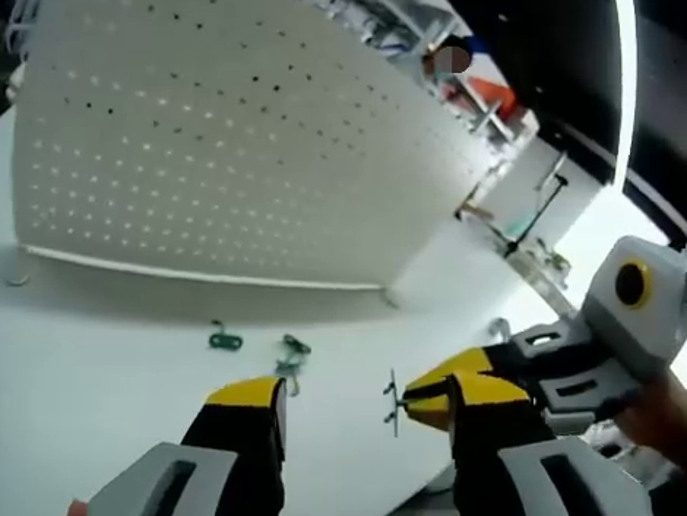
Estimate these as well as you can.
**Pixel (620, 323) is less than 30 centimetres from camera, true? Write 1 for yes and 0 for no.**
1

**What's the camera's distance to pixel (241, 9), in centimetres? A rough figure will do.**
20 centimetres

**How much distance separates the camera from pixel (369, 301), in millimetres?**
629 millimetres

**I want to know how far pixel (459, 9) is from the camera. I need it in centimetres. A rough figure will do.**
243 centimetres

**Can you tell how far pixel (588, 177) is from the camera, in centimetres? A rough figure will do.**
411 centimetres

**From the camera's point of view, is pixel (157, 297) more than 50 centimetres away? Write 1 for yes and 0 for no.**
0

